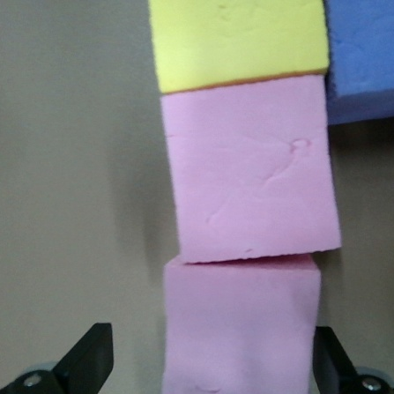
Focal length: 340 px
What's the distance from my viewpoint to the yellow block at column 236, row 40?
I'd estimate 11.8 cm.

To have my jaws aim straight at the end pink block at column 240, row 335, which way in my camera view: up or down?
The gripper should go up.

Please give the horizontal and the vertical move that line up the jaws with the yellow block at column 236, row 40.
1.1 cm to the right and 12.6 cm up should do it.

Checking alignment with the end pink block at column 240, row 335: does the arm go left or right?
That's right.

